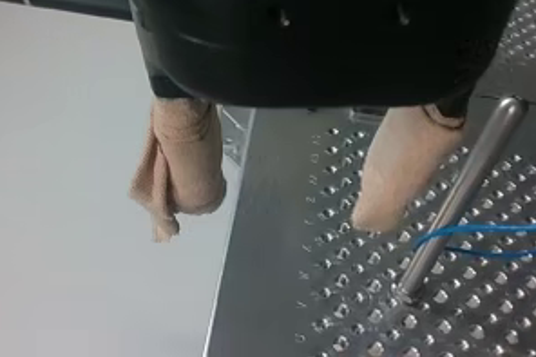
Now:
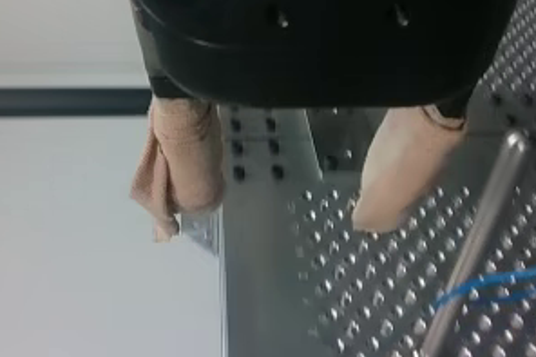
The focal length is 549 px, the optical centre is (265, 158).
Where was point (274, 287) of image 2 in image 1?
[282, 204]
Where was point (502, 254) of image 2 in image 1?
[506, 217]
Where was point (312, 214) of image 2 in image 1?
[333, 149]
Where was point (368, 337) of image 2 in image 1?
[355, 263]
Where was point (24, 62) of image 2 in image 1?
out of view
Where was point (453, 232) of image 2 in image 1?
hidden
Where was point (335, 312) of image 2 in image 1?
[332, 237]
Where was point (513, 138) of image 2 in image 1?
[504, 101]
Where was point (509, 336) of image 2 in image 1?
[489, 289]
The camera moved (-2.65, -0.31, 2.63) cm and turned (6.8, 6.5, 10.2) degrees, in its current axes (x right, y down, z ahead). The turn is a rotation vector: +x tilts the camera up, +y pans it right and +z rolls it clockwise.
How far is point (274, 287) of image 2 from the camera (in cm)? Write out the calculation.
Match in image 1: (282, 204)
Lens distortion: small
Without the rotation = (282, 204) rotated by (-6.8, -6.5, -10.2) degrees = (234, 272)
Shift in x = 234 - 274 = -40 px
Pixels from centre = 234 - 265 = -31 px
Depth = (focal length * move right - pixels from centre * move ahead) / shift = (549 * (-2.65) - (-31) * 2.63) / (-40) = (-1454.85 - (-81.53)) / (-40) = -1373.32 / (-40) = 34.3 cm
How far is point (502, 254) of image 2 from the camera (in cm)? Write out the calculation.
Match in image 1: (506, 217)
Lens distortion: small
Without the rotation = (506, 217) rotated by (-6.8, -6.5, -10.2) degrees = (450, 242)
Shift in x = 450 - 502 = -52 px
Pixels from centre = 450 - 265 = 185 px
Depth = (focal length * move right - pixels from centre * move ahead) / shift = (549 * (-2.65) - 185 * 2.63) / (-52) = (-1454.85 - 486.55) / (-52) = -1941.4 / (-52) = 37.3 cm
